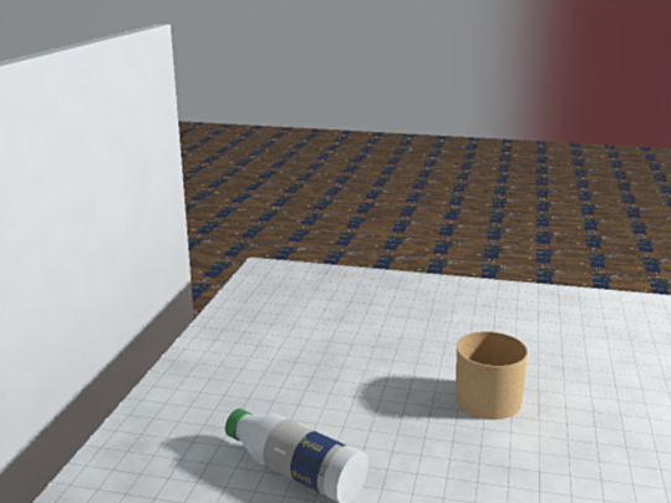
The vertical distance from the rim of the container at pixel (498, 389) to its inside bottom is 6.1 centimetres.
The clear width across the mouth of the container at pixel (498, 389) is 7.4 centimetres.
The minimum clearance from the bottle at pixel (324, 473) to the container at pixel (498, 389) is 15.9 centimetres.
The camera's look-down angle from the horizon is 23 degrees.
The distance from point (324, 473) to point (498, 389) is 22.2 centimetres.
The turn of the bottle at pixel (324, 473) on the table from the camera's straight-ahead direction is 53 degrees.
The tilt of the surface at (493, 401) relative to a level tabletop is 88 degrees.
